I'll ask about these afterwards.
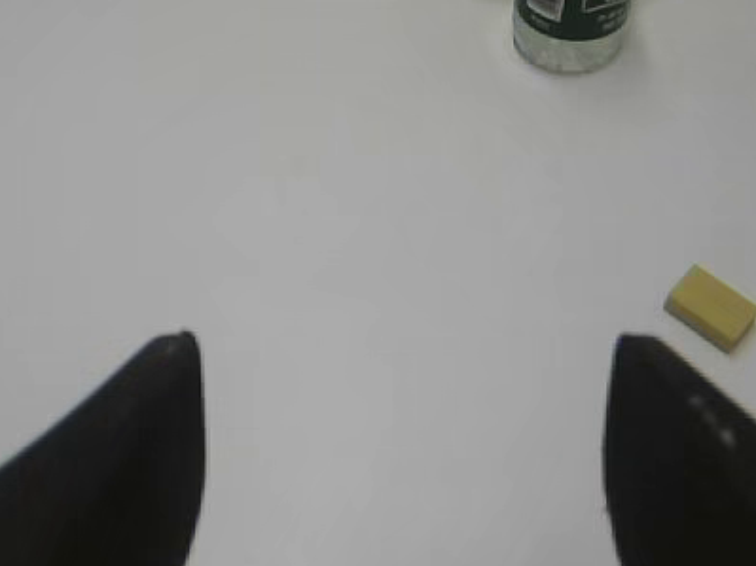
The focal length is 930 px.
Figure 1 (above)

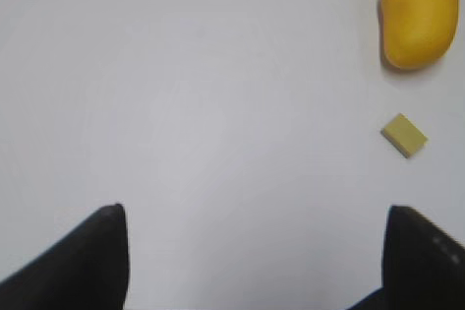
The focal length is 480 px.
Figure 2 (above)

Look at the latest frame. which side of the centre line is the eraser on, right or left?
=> right
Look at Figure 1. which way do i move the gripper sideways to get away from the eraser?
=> left
